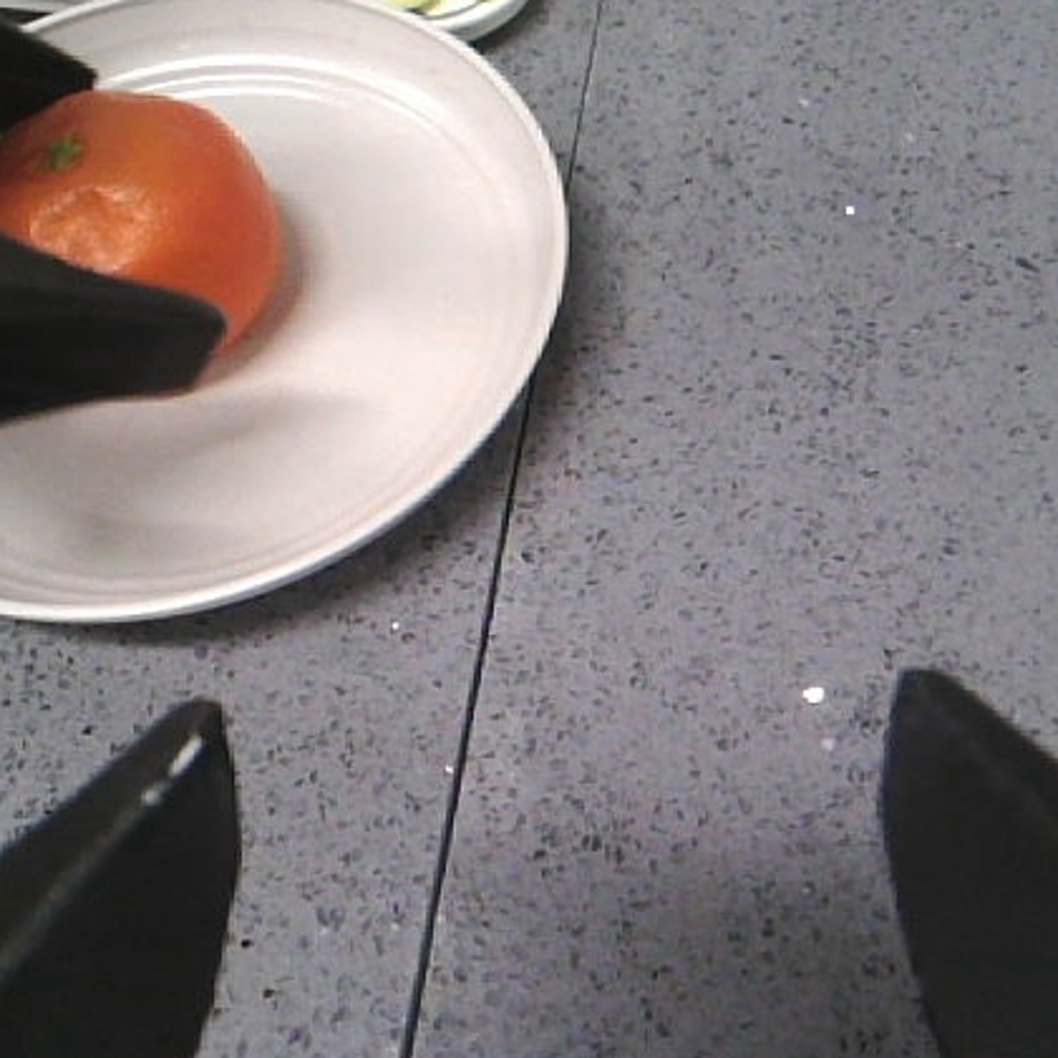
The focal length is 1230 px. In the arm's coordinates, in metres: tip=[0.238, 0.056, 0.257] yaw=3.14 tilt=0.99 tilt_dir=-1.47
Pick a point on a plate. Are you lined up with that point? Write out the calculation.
Plate: pixel (409, 164)
Where the gripper would land if it went straight down: (695, 1039)
Gap right in the picture ≈ -0.057 m
Gap up in the picture ≈ 0.223 m
Picture right, in the arm's axes = (cos(yaw), sin(yaw)) = (cos(3.14), sin(3.14)) = (-1.000, 0.002)
Picture up, in the arm's axes = (-sin(yaw), cos(yaw)) = (-0.002, -1.000)
Move = gap right · picture right + gap up · picture up = -0.057 · (-1.000, 0.002) + 0.223 · (-0.002, -1.000) = (0.057, -0.223) m
New position = tip + move = (0.238, 0.056) + (0.057, -0.223) = (0.295, -0.167) m
Distance to move = √(0.057² + (-0.223)²) = 0.230 m
Lined up (within 0.02 m)? 0.230 ≥ 0.02, so no
